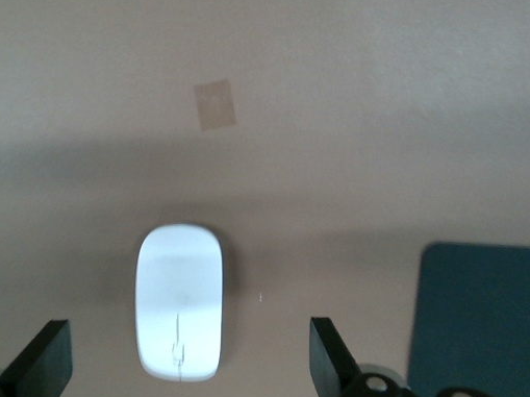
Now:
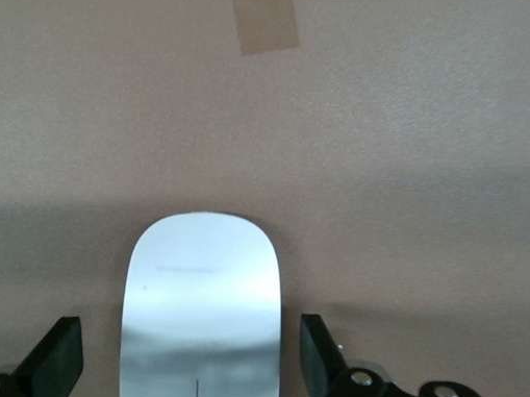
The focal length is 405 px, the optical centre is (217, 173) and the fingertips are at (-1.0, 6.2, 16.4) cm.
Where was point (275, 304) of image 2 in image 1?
[221, 282]
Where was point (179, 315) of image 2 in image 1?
[167, 285]
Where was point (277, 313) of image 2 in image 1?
[222, 286]
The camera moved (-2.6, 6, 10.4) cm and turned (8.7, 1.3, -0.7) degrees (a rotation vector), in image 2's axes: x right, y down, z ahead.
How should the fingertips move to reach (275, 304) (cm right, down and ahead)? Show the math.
In image 1: (221, 282)
Lens distortion: small
Without the rotation = (221, 282) rotated by (-8.7, -1.3, 0.7) degrees = (210, 351)
Disparity in x = 210 - 275 = -65 px
Pixels from centre = 210 - 217 = -7 px
Depth = (focal length * move right - pixels from centre * move ahead) / disparity = (405 * (-2.6) - (-7) * 10.4) / (-65) = (-1053 - (-72.8)) / (-65) = -980.2 / (-65) = 15.1 cm
Right of the camera = (x - centre x) * depth / focal length = (275 - 217) * 15.1 / 405 = 2.2 cm
Down from the camera = (y - centre y) * depth / focal length = (304 - 173) * 15.1 / 405 = 4.9 cm
From the fingertips = (right, down, depth) - fingertips = (2.2, 4.9, 15.1) - (-1.0, 6.2, 16.4) = (3.2, -1.3, -1.3) cm
Would the fingertips close on that exact spot? maybe
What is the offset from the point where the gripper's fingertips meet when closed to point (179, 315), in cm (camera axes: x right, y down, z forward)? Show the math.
In image 1: (167, 285)
Lens distortion: small
Without the rotation = (167, 285) rotated by (-8.7, -1.3, 0.7) degrees = (153, 354)
Disparity in y = 354 - 315 = 39 px
Pixels from centre = 354 - 173 = 181 px
Depth = (focal length * move down - pixels from centre * move ahead) / disparity = (405 * 6 - 181 * 10.4) / 39 = (2430 - 1882.4) / 39 = 547.6 / 39 = 14.0 cm
Right of the camera = (x - centre x) * depth / focal length = (179 - 217) * 14.0 / 405 = -1.3 cm
Down from the camera = (y - centre y) * depth / focal length = (315 - 173) * 14.0 / 405 = 4.9 cm
From the fingertips = (right, down, depth) - fingertips = (-1.3, 4.9, 14.0) - (-1.0, 6.2, 16.4) = (-0.3, -1.3, -2.4) cm
Would the fingertips close on that exact spot? maybe
